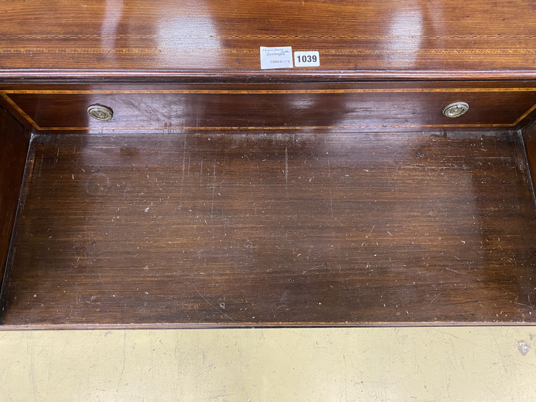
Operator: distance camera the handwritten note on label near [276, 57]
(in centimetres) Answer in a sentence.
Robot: From where the picture was taken, the handwritten note on label near [276, 57] is about 79.7 cm away.
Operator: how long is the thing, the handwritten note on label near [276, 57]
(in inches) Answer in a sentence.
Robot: Judging from the image, the handwritten note on label near [276, 57] is about 2.4 in long.
